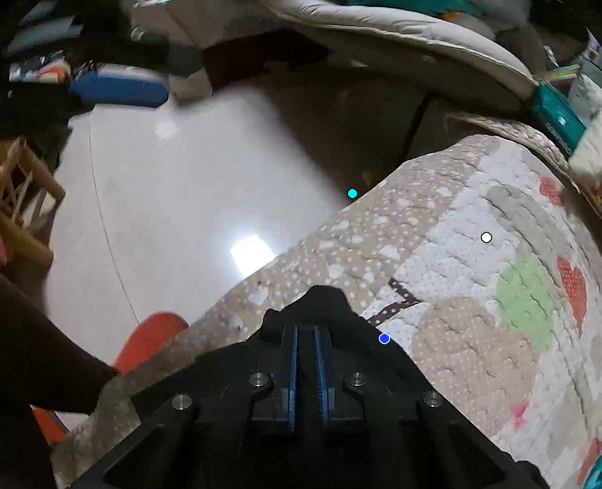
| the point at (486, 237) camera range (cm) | 16.3 |
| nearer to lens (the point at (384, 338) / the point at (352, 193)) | point at (384, 338) |
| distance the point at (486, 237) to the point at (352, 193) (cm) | 45.9 |
